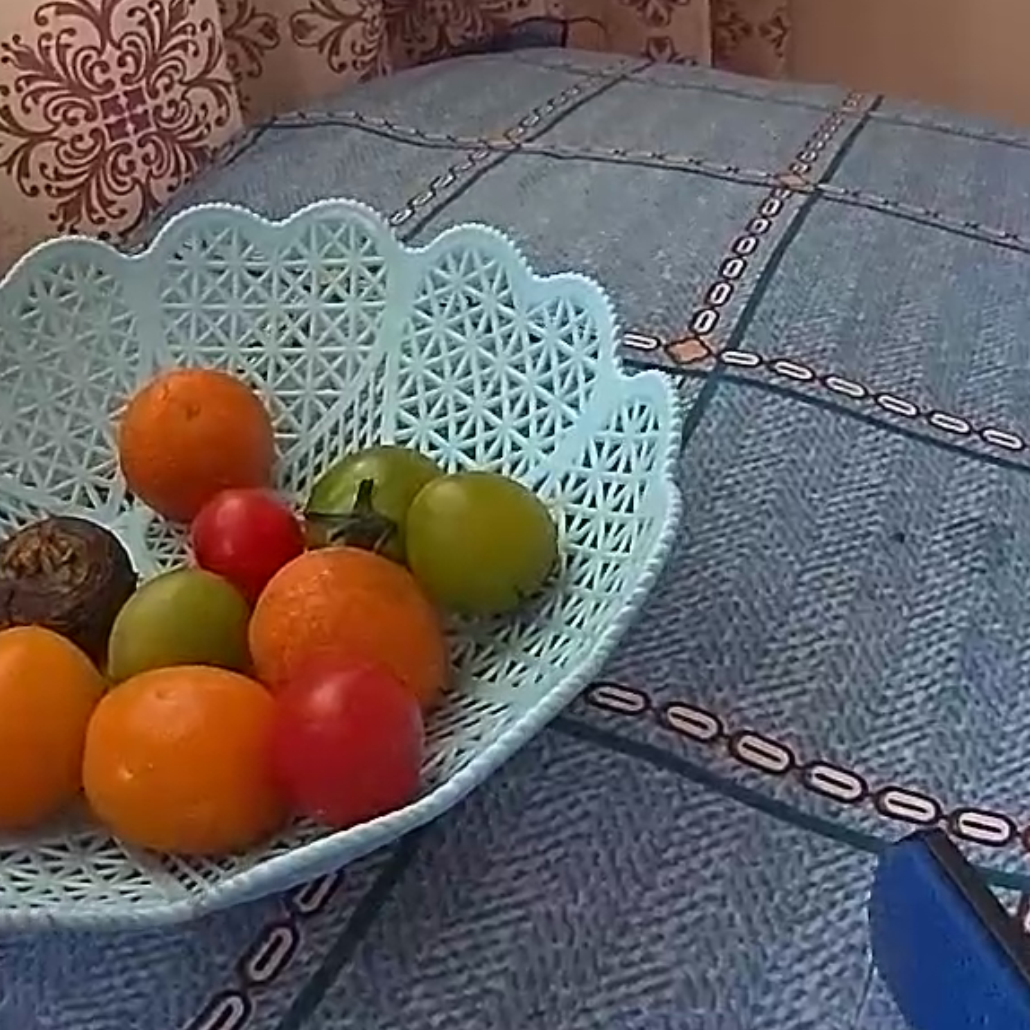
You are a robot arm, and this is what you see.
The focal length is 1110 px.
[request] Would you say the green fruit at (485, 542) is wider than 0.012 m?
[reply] yes
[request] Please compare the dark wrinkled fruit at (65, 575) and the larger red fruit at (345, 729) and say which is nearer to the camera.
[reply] larger red fruit
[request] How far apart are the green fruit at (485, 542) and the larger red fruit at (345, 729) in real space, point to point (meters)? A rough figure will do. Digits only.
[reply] 0.05
